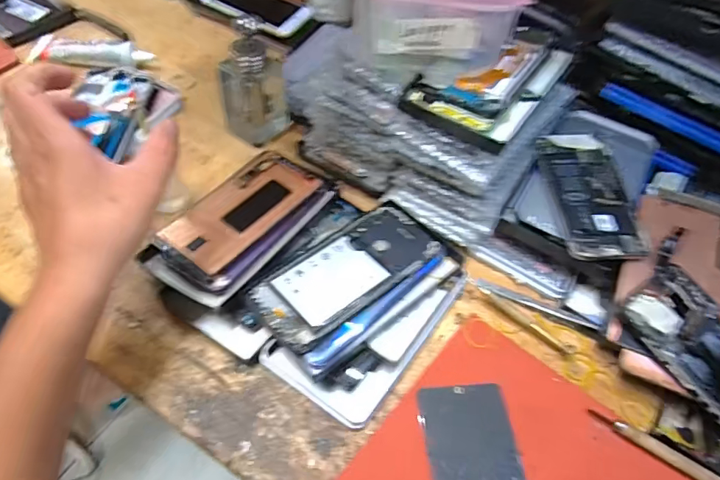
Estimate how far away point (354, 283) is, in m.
0.414
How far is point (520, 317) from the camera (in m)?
0.436
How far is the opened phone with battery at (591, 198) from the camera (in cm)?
45.1
